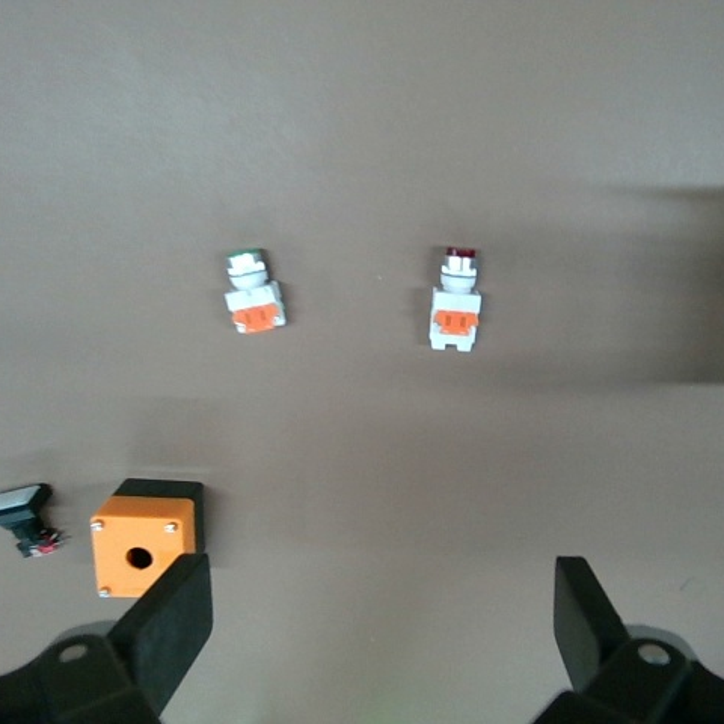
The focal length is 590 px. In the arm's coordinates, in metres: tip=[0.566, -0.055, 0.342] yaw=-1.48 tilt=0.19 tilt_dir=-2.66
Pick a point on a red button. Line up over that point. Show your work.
Red button: pixel (456, 299)
Going straight down, the gripper lands at: (377, 336)
Gap right in the picture ≈ 0.064 m
Gap up in the picture ≈ 0.034 m
Picture right, in the arm's axes = (cos(yaw), sin(yaw)) = (cos(-1.48), sin(-1.48)) = (0.091, -0.996)
Picture up, in the arm's axes = (-sin(yaw), cos(yaw)) = (0.996, 0.091)
Move = gap right × picture right + gap up × picture up = 0.064 × (0.091, -0.996) + 0.034 × (0.996, 0.091) = (0.040, -0.061) m
Goal = tip + move = (0.566, -0.055) + (0.040, -0.061) = (0.606, -0.116) m
Length of the move = √(0.040² + (-0.061)²) = 0.073 m
Lined up before moving (within 0.02 m)? 0.073 ≥ 0.02, so no
